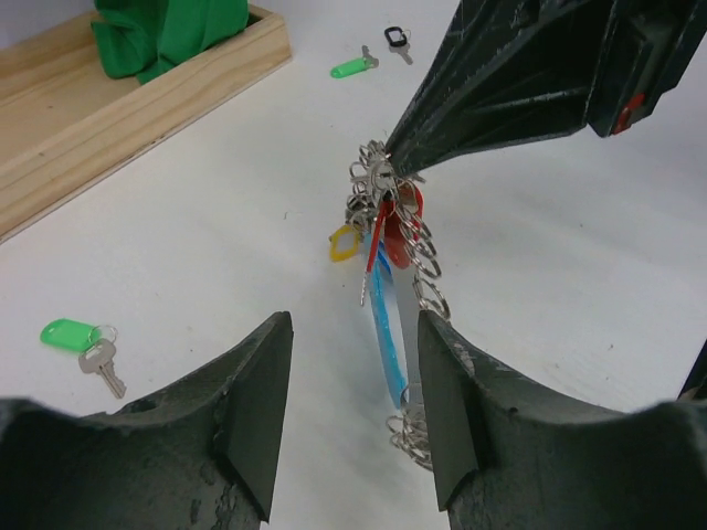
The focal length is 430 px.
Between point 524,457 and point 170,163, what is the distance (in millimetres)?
449

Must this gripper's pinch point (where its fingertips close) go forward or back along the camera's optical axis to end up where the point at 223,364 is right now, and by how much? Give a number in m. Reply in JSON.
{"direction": "back", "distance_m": 0.052}

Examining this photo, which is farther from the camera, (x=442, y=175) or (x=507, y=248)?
(x=442, y=175)

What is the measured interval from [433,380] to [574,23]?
12.7 centimetres

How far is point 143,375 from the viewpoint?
0.975 feet

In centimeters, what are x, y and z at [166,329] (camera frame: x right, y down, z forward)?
(-14.4, 4.8, 31.8)

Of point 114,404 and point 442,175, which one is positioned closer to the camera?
point 114,404

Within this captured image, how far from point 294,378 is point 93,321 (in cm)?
16.8

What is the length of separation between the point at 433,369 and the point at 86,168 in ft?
1.38

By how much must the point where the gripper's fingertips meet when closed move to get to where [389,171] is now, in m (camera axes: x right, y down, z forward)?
(0.015, -0.060, 0.041)

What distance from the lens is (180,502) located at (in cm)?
6.1

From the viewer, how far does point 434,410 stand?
114 millimetres

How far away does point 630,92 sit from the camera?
148mm

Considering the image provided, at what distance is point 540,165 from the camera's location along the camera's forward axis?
0.39 metres

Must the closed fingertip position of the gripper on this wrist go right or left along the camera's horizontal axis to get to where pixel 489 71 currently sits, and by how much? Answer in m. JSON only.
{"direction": "right", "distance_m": 0.046}

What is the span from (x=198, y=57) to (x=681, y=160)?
1.550 ft

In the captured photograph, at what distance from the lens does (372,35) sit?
1.795 feet

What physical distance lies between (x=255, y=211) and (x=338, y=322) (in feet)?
0.45

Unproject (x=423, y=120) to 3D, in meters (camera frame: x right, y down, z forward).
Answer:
(0.025, -0.057, 0.170)

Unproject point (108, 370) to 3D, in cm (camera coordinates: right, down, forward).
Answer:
(-17.7, 7.5, 30.1)

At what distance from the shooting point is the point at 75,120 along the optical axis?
482 millimetres

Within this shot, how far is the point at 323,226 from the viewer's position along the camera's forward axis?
365 mm

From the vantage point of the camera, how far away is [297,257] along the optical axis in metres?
0.35

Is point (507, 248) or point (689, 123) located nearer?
point (507, 248)

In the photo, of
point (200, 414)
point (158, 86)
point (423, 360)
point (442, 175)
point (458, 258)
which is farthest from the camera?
point (158, 86)

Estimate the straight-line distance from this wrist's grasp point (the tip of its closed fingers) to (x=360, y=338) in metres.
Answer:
0.16

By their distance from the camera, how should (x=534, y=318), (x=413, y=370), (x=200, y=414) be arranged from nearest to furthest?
(x=200, y=414) → (x=413, y=370) → (x=534, y=318)
